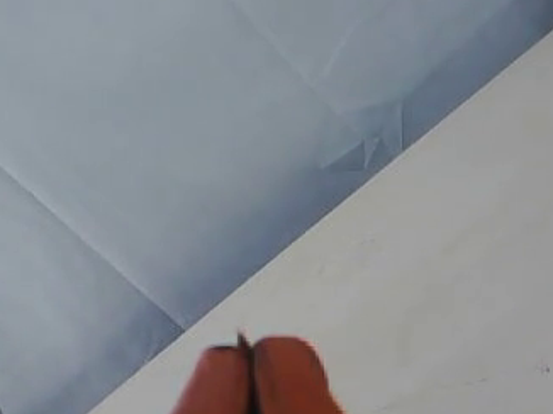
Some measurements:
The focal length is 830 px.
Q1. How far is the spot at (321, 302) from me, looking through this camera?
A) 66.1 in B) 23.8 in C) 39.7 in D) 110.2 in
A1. B

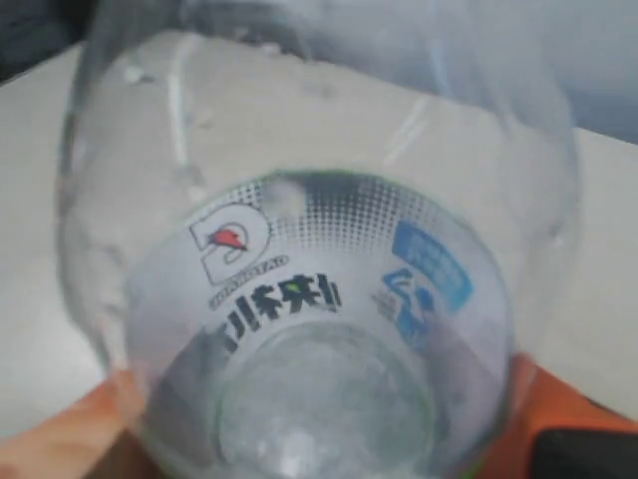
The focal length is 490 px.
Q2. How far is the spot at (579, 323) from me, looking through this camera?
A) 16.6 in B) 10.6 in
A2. A

